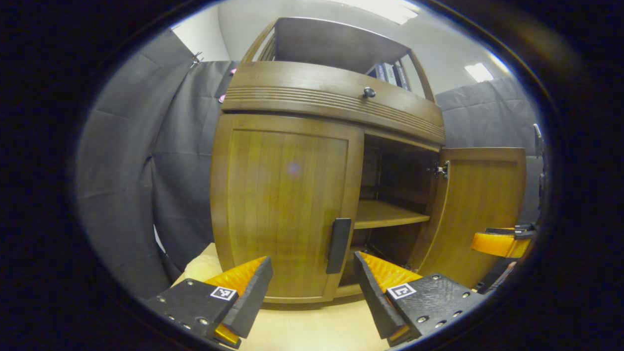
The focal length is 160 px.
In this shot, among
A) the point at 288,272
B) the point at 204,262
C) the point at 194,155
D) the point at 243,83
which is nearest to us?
the point at 243,83

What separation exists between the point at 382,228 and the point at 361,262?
0.607m

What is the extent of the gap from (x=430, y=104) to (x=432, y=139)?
0.439 ft

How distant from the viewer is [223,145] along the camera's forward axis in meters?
0.246

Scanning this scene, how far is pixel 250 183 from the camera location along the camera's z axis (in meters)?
0.262

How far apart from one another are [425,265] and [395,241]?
202 millimetres

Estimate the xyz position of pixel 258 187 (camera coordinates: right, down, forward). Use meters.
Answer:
(-0.094, 0.024, 0.265)

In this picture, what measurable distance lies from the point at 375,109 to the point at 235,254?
0.462 meters

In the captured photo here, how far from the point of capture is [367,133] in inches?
12.20

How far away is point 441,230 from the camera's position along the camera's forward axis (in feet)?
1.027

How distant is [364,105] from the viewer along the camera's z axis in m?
0.294

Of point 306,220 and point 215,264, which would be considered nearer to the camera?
point 306,220

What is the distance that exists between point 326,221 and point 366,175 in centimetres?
48.5

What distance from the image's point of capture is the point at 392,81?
17.79 inches

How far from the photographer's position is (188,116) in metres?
0.652

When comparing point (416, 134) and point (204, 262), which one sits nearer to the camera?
point (416, 134)

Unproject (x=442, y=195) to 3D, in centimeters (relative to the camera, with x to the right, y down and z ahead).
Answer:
(36.9, 6.3, 33.3)

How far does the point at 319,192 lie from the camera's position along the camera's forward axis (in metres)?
0.289

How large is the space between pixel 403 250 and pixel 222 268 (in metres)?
0.587

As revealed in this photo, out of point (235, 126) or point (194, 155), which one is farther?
point (194, 155)

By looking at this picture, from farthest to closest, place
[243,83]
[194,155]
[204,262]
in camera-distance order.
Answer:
1. [194,155]
2. [204,262]
3. [243,83]

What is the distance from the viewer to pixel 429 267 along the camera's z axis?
0.306 m

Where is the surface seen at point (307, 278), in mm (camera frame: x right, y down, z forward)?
(-10, 275, 302)
